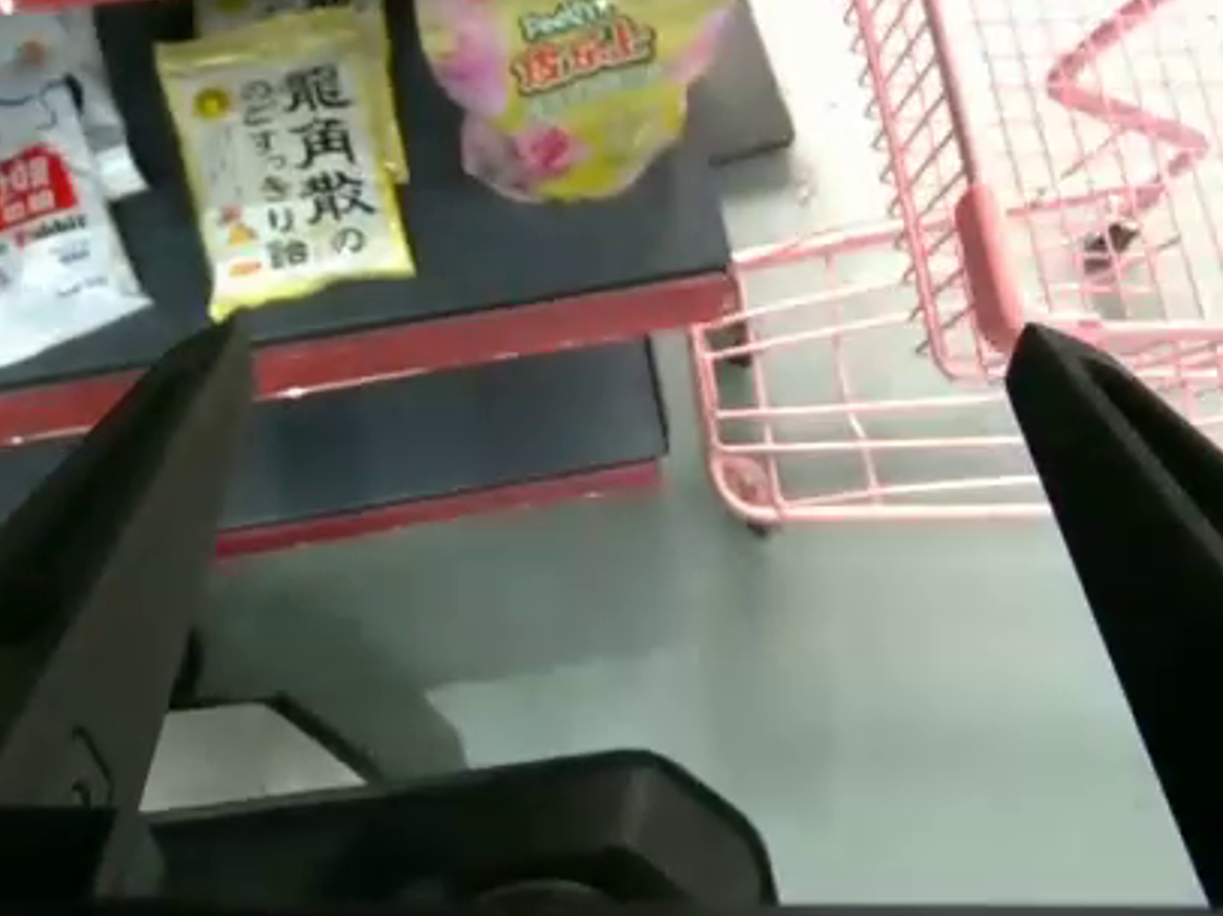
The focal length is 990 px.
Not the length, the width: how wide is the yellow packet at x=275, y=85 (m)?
0.122 m
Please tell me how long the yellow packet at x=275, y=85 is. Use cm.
18.3 cm
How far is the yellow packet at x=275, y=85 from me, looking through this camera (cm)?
63.7 cm
